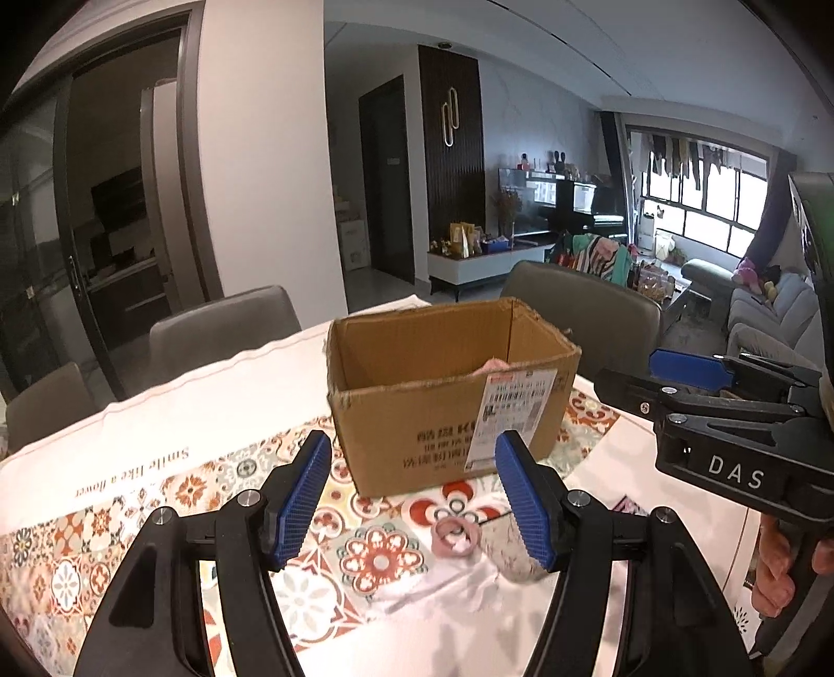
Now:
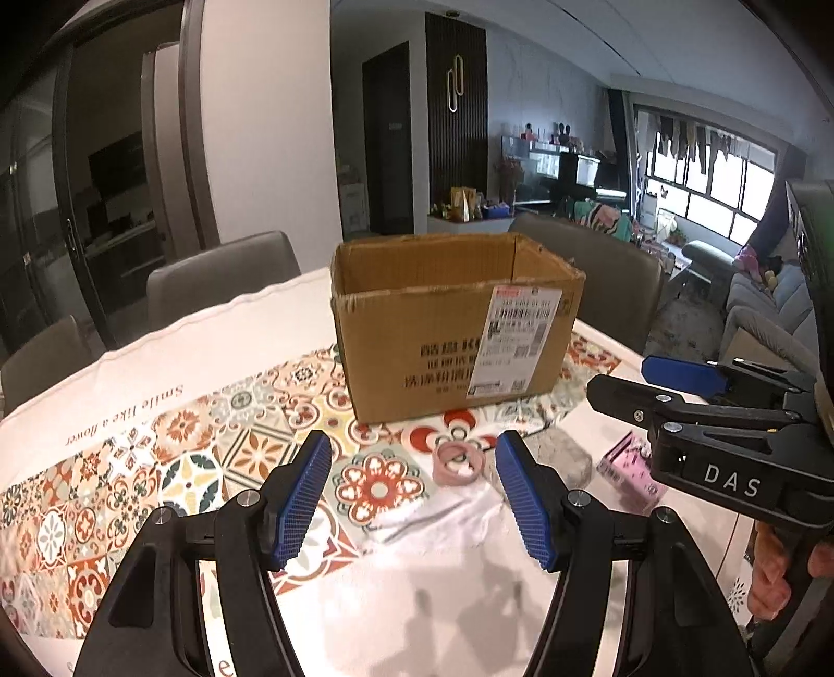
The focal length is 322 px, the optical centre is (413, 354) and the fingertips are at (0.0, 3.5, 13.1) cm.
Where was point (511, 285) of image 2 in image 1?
[504, 371]
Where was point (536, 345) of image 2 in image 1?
[531, 420]
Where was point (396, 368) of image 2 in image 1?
[394, 453]
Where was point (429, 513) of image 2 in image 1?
[428, 586]
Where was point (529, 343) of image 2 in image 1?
[524, 420]
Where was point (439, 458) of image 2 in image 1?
[437, 533]
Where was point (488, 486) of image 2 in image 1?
[484, 557]
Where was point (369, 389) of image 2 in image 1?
[368, 471]
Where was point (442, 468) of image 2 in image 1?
[440, 542]
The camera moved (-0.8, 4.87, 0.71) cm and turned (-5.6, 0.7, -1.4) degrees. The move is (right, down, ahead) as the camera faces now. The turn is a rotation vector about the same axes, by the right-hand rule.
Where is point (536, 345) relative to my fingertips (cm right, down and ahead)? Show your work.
Match in image 1: (531, 420)
Lens distortion: too large to triangulate
Estimated depth ≈ 30.0 cm
Right of the camera ≈ 12.1 cm
Down from the camera ≈ -0.9 cm
From the fingertips = (right, down, depth) - fingertips = (12.1, -0.9, 30.0) - (0.0, 3.5, 13.1) = (12.1, -4.4, 16.9) cm
Would the fingertips close on that exact spot? no
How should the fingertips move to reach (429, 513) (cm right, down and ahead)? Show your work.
Match in image 1: (428, 586)
Lens distortion: too large to triangulate
Estimated depth ≈ 23.4 cm
Right of the camera ≈ 1.3 cm
Down from the camera ≈ 12.7 cm
From the fingertips = (right, down, depth) - fingertips = (1.3, 12.7, 23.4) - (0.0, 3.5, 13.1) = (1.3, 9.2, 10.3) cm
Would the fingertips close on that exact spot? no
